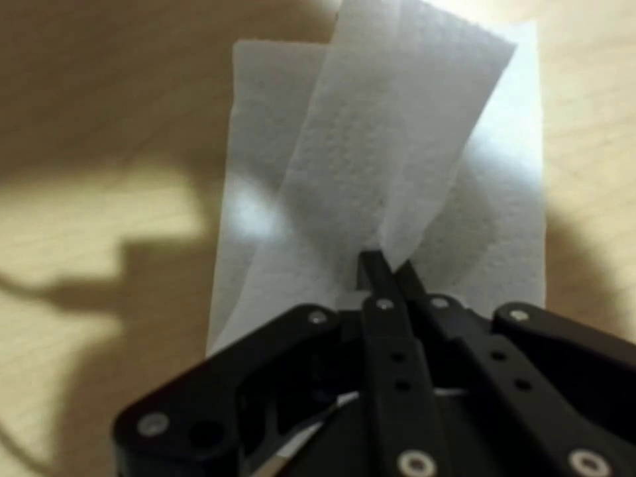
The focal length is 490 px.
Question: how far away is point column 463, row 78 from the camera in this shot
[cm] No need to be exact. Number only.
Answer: 17

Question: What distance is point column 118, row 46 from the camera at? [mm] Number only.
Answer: 166

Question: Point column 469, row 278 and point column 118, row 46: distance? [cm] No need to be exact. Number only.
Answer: 15

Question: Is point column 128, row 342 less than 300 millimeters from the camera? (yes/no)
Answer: Yes.

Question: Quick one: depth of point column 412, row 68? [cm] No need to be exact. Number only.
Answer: 17

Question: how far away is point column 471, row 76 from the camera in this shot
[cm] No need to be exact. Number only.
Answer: 17

